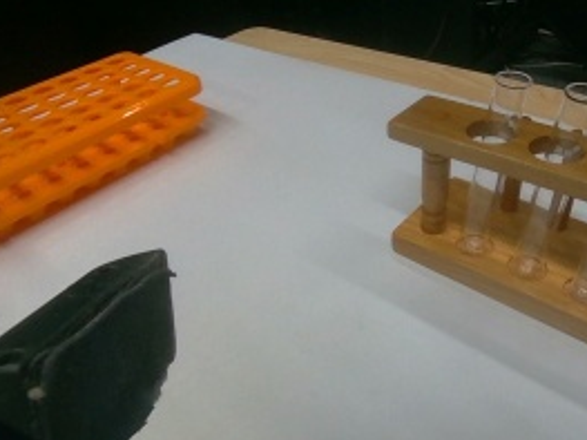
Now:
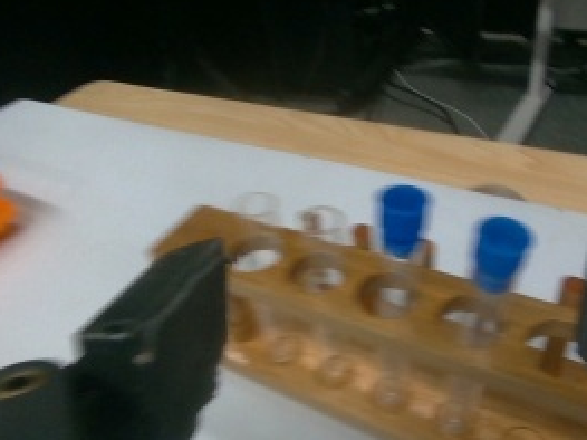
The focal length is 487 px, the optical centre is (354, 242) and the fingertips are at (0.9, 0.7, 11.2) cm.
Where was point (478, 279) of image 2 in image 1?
out of view
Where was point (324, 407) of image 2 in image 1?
[512, 299]
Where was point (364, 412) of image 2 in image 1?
[561, 302]
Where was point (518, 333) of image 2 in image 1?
out of view
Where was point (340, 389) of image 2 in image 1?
[532, 281]
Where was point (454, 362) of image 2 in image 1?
out of view
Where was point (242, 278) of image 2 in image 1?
[486, 148]
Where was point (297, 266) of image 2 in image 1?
[533, 145]
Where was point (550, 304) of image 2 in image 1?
out of view
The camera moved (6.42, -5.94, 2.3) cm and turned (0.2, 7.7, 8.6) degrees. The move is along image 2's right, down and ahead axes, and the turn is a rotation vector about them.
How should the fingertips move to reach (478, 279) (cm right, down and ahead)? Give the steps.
Same point in image 1: out of view, so can't triangulate
Depth ≈ 14.7 cm
Right of the camera = (x - centre x) × depth / focal length = (478 - 354) × 14.7 / 487 = 3.7 cm
Down from the camera = (y - centre y) × depth / focal length = (279 - 242) × 14.7 / 487 = 1.1 cm
From the fingertips = (right, down, depth) - fingertips = (3.7, 1.1, 14.7) - (0.9, 0.7, 11.2) = (2.8, 0.4, 3.5) cm
Between the fingers? no
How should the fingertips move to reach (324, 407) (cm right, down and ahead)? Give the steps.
Same point in image 1: (512, 299)
Lens distortion: small
Corrected for the turn = (512, 299) rotated by (-0.2, -7.7, -8.6) degrees = (449, 280)
Parallax in y = 280 - 407 = -127 px
Pixels from centre = 280 - 242 = 38 px
Depth = (focal length × move down - pixels from centre × move ahead) / parallax = (487 × (-5.94) - 38 × 2.3) / (-127) = (-2892.78 - 87.4) / (-127) = -2980.18 / (-127) = 23.5 cm
Right of the camera = (x - centre x) × depth / focal length = (324 - 354) × 23.5 / 487 = -1.4 cm
Down from the camera = (y - centre y) × depth / focal length = (407 - 242) × 23.5 / 487 = 8.0 cm
From the fingertips = (right, down, depth) - fingertips = (-1.4, 8.0, 23.5) - (0.9, 0.7, 11.2) = (-2.3, 7.3, 12.3) cm
Between the fingers? no
